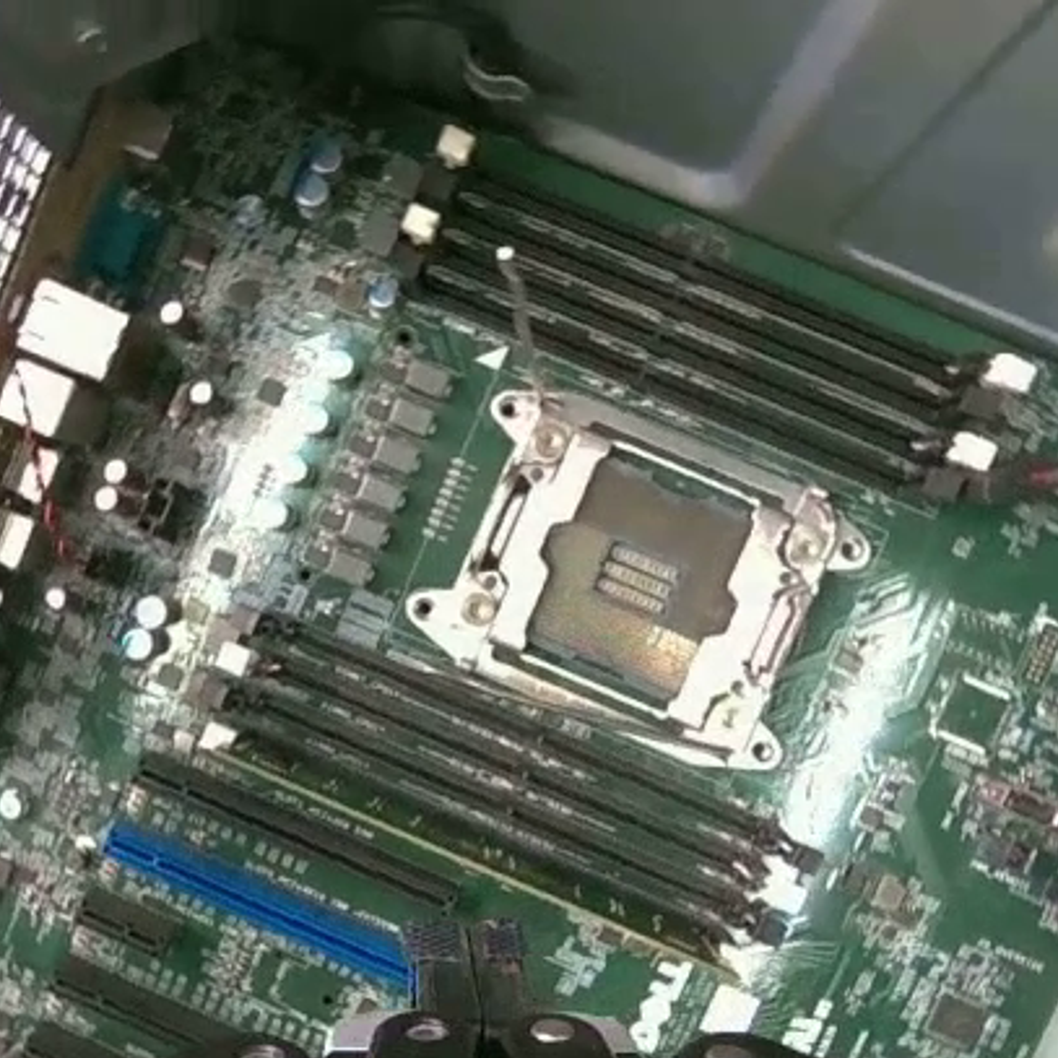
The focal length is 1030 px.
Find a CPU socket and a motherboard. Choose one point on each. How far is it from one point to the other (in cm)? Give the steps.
CPU socket: at (640, 573), depth ~ 26.6 cm
Motherboard: at (541, 557), depth ~ 26.5 cm
Gap across the image ~ 2.6 cm
Depth gap = 26.6 - 26.5 = 0.1 cm
Straight-line distance = sqrt(gap across the image**2 + depth gap**2) = sqrt(2.6**2 + 0.1**2) = 2.6 cm
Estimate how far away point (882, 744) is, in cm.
26.5
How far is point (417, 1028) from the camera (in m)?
0.108
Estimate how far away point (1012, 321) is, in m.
0.251
